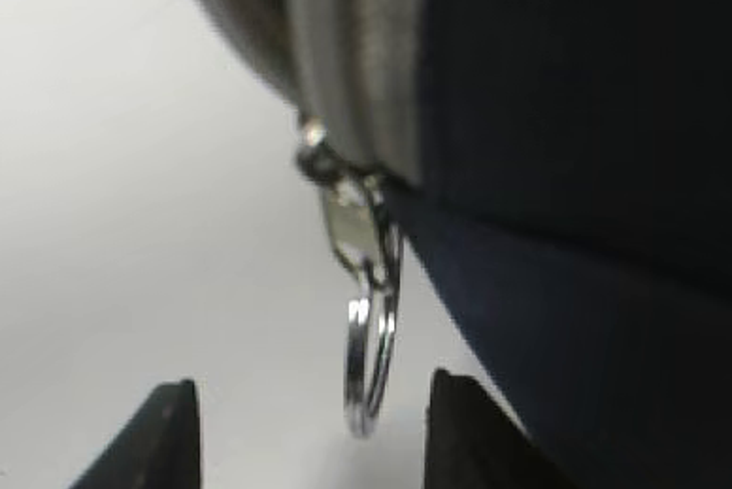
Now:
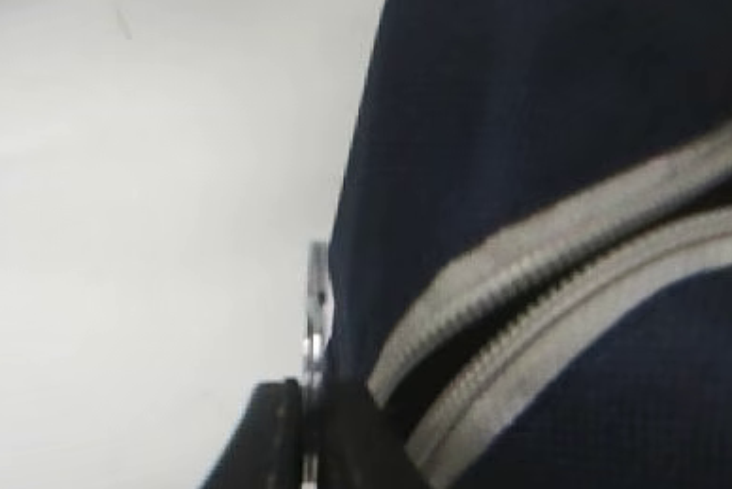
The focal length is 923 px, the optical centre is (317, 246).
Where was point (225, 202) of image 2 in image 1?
out of view
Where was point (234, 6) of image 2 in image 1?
out of view
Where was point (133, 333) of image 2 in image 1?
out of view
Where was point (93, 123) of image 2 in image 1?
out of view
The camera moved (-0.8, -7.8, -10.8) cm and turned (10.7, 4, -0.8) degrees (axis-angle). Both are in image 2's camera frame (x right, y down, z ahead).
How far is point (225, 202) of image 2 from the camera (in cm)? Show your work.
Same point in image 1: out of view, so can't triangulate
Depth ≈ 40.3 cm
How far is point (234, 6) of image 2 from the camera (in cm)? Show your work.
Same point in image 1: out of view, so can't triangulate
Depth ≈ 48.0 cm
